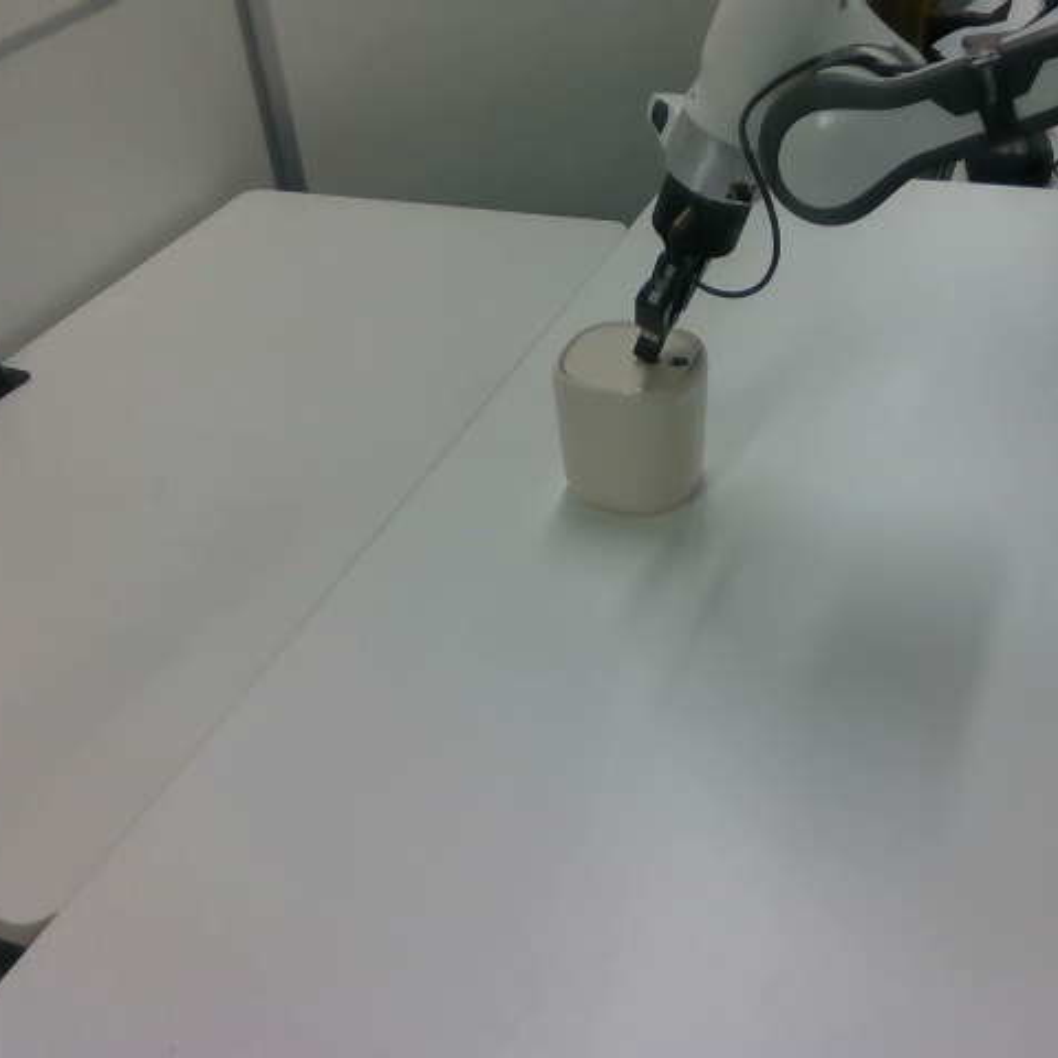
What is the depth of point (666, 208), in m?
1.075
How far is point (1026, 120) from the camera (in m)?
0.863
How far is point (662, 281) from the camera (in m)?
1.097
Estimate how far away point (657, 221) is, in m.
1.088
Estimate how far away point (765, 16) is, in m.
0.950
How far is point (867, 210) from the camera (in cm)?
92.6
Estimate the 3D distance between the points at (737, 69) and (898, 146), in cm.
15.5
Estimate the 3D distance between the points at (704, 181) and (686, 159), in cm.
2.2
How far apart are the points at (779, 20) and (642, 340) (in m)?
0.309
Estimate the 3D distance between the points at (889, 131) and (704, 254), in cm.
23.0
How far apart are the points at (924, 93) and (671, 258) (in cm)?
27.5
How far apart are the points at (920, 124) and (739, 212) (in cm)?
21.3
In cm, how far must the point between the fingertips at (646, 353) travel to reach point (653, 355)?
1.3
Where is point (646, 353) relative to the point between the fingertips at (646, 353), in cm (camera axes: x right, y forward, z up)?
-0.1, -1.8, -0.2
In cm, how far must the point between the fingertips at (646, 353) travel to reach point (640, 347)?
2.0
